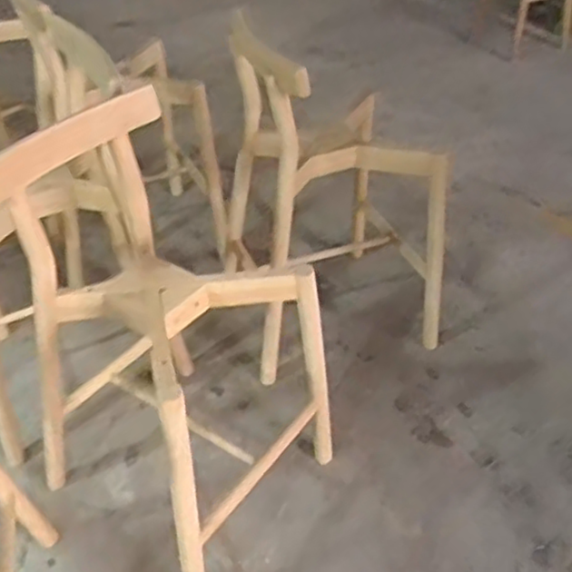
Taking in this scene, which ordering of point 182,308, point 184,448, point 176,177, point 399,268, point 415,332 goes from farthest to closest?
point 176,177 → point 399,268 → point 415,332 → point 182,308 → point 184,448

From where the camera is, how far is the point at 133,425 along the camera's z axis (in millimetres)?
1753

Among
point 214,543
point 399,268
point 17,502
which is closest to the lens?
point 17,502

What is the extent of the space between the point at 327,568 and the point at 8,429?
77.8cm

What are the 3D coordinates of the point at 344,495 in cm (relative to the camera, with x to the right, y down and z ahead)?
(13.5, 48.1, 162.7)

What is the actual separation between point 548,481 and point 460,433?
0.229 m

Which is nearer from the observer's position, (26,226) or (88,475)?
(26,226)

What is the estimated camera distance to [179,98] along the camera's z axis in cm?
204.2

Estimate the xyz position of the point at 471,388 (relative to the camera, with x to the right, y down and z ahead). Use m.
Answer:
(0.497, 0.273, 1.886)

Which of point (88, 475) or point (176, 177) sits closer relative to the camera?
point (88, 475)

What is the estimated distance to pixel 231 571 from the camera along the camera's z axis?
1459 mm

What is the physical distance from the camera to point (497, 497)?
1.588 metres

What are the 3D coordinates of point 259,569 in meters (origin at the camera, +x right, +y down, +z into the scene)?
(-0.055, 0.583, 1.456)

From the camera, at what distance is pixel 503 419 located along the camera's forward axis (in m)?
1.842

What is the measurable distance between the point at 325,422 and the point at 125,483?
20.27 inches

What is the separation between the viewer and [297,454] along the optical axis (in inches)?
66.93

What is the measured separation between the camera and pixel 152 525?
157.0 cm

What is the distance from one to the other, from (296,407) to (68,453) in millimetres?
539

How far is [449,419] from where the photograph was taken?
1.806m

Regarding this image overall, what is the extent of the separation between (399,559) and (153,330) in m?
0.743

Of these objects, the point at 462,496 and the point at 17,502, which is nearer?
the point at 17,502

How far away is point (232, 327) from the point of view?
81.88 inches

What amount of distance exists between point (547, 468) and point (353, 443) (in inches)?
18.04
